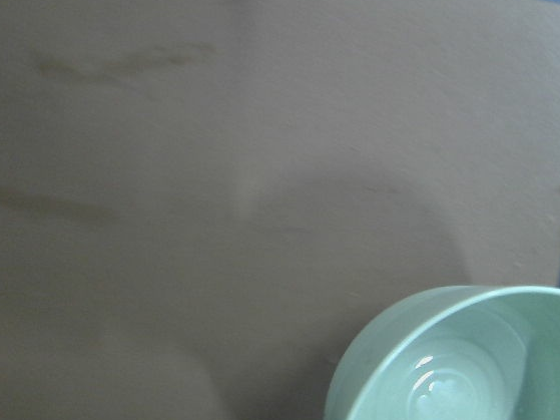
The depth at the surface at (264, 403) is 8 inches.
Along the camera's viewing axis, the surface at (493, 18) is 8 inches out.
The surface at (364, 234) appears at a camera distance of 8 inches.
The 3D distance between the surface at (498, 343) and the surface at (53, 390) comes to 7 inches.
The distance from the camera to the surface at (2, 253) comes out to 7 inches.
